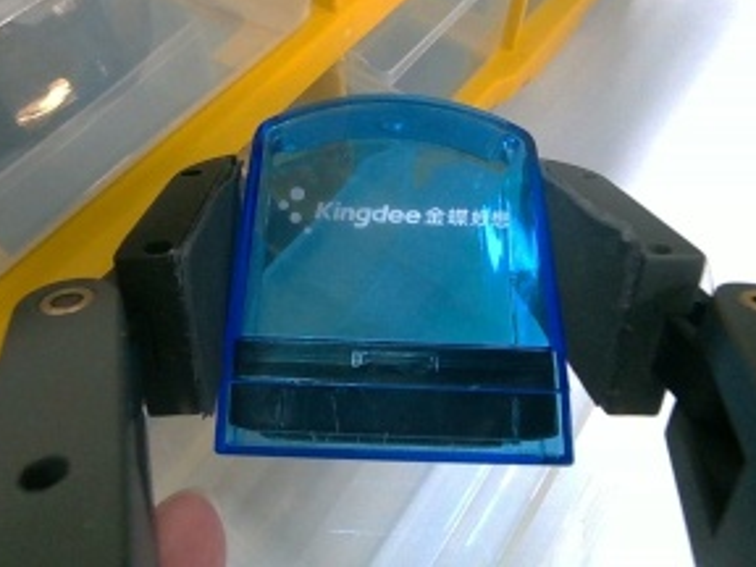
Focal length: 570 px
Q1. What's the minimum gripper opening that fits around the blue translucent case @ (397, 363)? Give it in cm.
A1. Best guess: 4.8 centimetres.

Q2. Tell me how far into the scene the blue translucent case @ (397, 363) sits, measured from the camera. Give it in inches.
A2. Depth: 3.1 inches.

